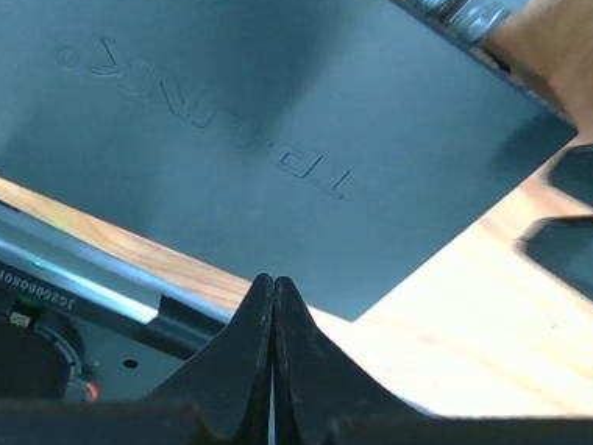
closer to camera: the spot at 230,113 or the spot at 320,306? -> The spot at 230,113.
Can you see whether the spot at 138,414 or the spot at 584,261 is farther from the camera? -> The spot at 584,261.
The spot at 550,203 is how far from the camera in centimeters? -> Roughly 21.4cm.
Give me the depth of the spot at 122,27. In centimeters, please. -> Roughly 13.7cm.
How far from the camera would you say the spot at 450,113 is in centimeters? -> Roughly 15.8cm.
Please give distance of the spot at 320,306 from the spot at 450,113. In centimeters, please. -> Roughly 8.4cm.
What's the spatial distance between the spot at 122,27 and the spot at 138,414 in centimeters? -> Roughly 12.2cm.
